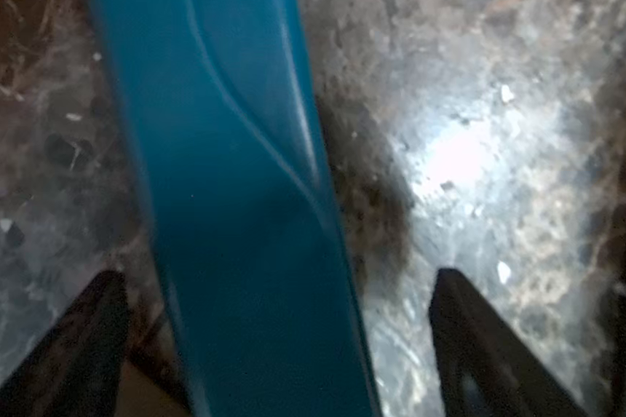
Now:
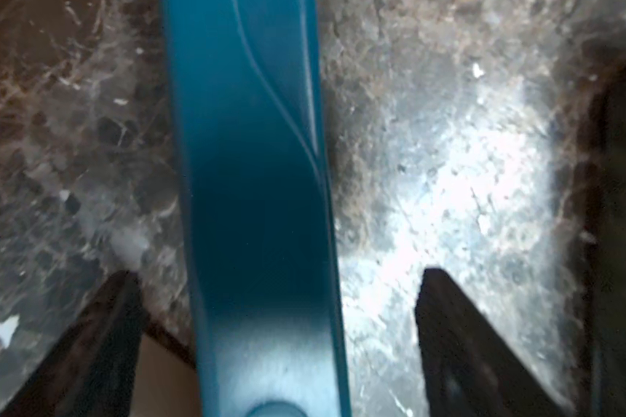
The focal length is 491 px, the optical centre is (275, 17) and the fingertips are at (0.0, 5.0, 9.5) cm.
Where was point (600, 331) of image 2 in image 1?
out of view
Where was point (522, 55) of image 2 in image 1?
[561, 77]
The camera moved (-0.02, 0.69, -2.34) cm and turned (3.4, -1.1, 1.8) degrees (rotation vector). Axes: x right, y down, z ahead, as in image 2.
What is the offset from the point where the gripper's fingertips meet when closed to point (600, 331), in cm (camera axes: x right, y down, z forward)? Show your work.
Same point in image 1: out of view, so can't triangulate
Depth ≈ 12.2 cm
Right of the camera ≈ 8.1 cm
Down from the camera ≈ 7.3 cm
Offset = (right, down, depth) - fingertips = (8.1, 7.3, 12.2) - (0.0, 5.0, 9.5) = (8.1, 2.3, 2.7) cm
If I closed now, would that point be between the fingertips? no
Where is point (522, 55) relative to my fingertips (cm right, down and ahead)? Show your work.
Same point in image 1: (561, 77)
Lens distortion: small
With the camera's turn undone = (561, 77) rotated by (-3.4, 1.1, -1.8) degrees = (579, 98)
Shift in x = 579 - 522 = 57 px
Pixels from centre = 579 - 275 = 304 px
Depth = (focal length * move right - pixels from centre * move ahead) / shift = (491 * (-0.02) - 304 * (-2.34)) / 57 = (-9.82 - (-711.36)) / 57 = 701.54 / 57 = 12.3 cm
Right of the camera = (x - centre x) * depth / focal length = (522 - 275) * 12.3 / 491 = 6.2 cm
Down from the camera = (y - centre y) * depth / focal length = (55 - 17) * 12.3 / 491 = 1.0 cm
Offset = (right, down, depth) - fingertips = (6.2, 1.0, 12.3) - (0.0, 5.0, 9.5) = (6.2, -4.0, 2.8) cm
If I closed now, would that point be between the fingertips? no
